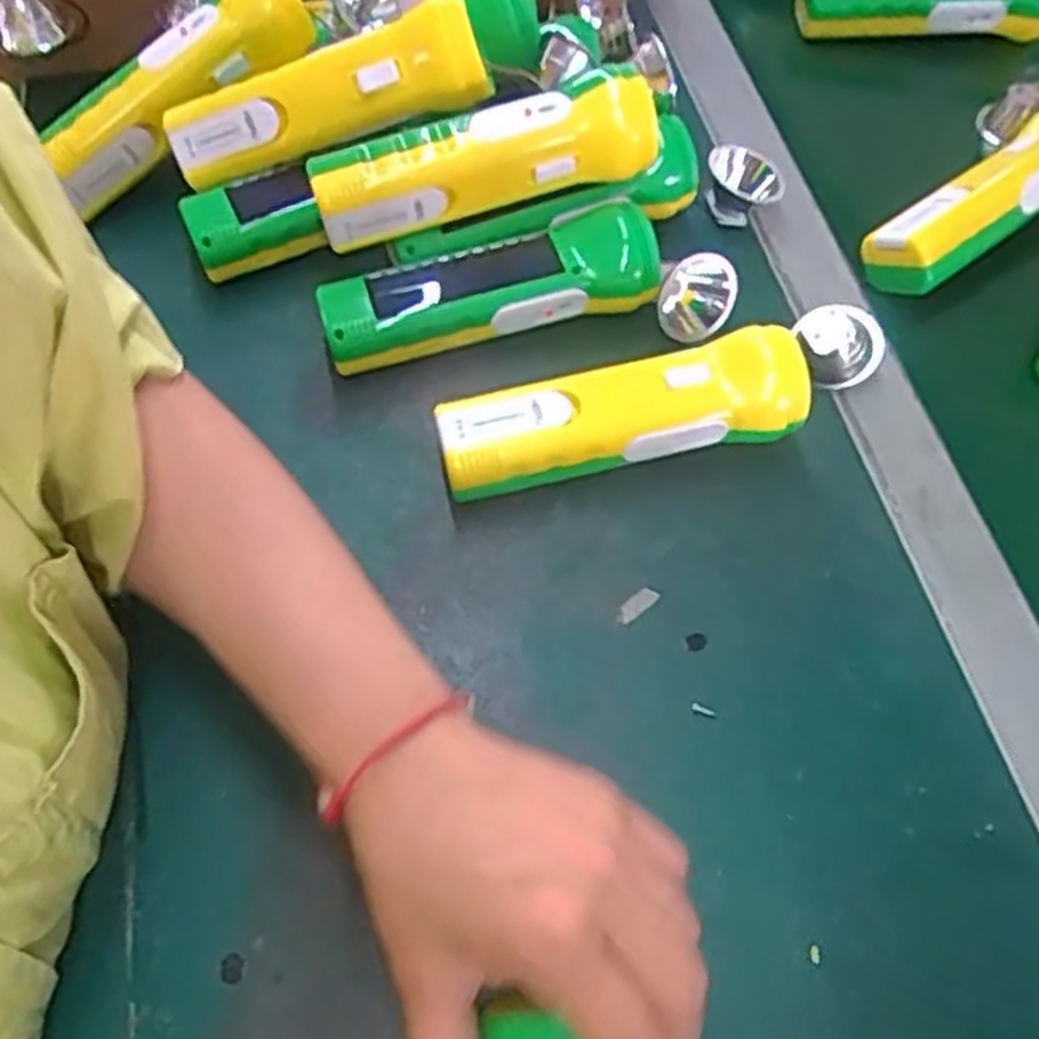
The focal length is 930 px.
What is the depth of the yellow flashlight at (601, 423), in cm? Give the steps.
Edge pixels: (440, 447), (809, 373)
Actual size ≈ 17.1 cm
Size in the image = √((809 - 440)² + (447 - 373)²) = 376 px
Depth = focal length × actual size / size in the image = 930 × 17.1 / 376 = 42.3 cm
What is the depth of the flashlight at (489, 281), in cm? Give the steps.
Edge pixels: (323, 332), (659, 248)
Actual size ≈ 17.1 cm
Size in the image = √((659 - 323)² + (332 - 248)²) = 346 px
Depth = focal length × actual size / size in the image = 930 × 17.1 / 346 = 46.0 cm
